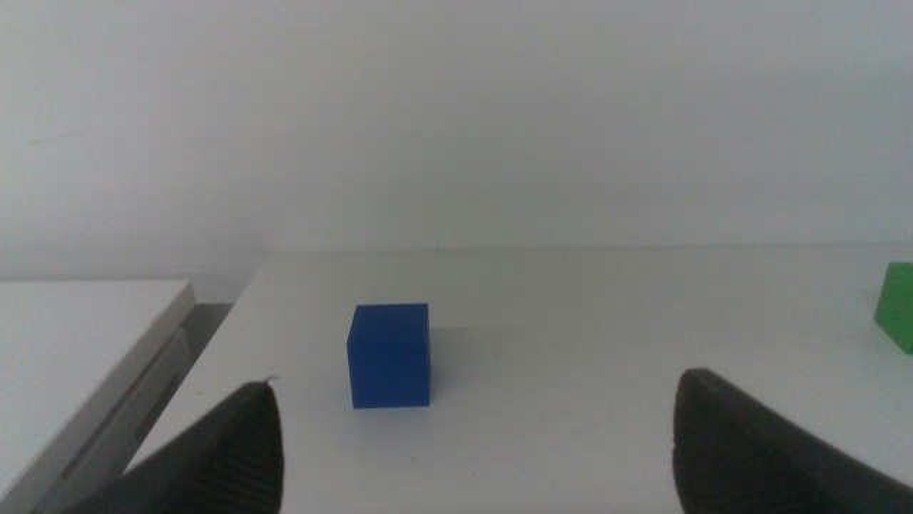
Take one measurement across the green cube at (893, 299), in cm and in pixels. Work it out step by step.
True size ≈ 5.8 cm
Opposite edges: (893, 263), (893, 340)
Size in pixels = 340 − 263 = 77 px
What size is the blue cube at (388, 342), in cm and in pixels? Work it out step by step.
True size ≈ 6.8 cm
Opposite edges: (388, 304), (388, 406)
Size in pixels = 406 − 304 = 102 px
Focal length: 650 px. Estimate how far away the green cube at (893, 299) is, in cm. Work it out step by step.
Depth = focal length × true size ÷ size in pixels = 650 × 5.8 ÷ 77 = 49.0 cm
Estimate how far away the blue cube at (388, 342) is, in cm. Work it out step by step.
Depth = focal length × true size ÷ size in pixels = 650 × 6.8 ÷ 102 = 43.3 cm
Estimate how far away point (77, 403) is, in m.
0.432
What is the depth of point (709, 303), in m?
0.541
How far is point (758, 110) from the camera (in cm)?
58.5
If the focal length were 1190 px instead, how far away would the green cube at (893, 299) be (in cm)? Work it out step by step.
Depth = focal length × true size ÷ size in pixels = 1190 × 5.8 ÷ 77 = 89.6 cm
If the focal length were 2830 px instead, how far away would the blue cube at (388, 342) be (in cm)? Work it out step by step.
Depth = focal length × true size ÷ size in pixels = 2830 × 6.8 ÷ 102 = 188.7 cm
